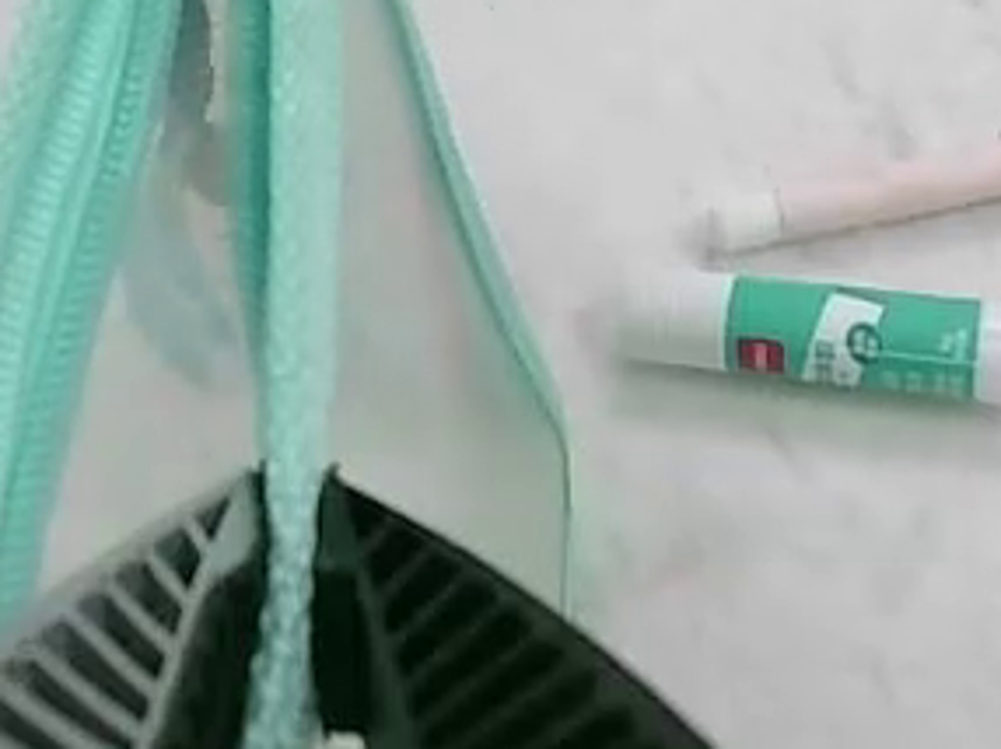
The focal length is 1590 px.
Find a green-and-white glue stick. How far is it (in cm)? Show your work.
Location: (943, 348)
Edges: (825, 387), (838, 283)
Size in pixels = sqrt((838 - 825)^2 + (387 - 283)^2) = 105 px
Real size: about 2.0 cm
Depth = focal length * real size / size in pixels = 1590 * 2.0 / 105 = 30.3 cm
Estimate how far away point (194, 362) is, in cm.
36.0
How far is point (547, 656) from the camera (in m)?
0.11
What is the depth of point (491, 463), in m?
0.32
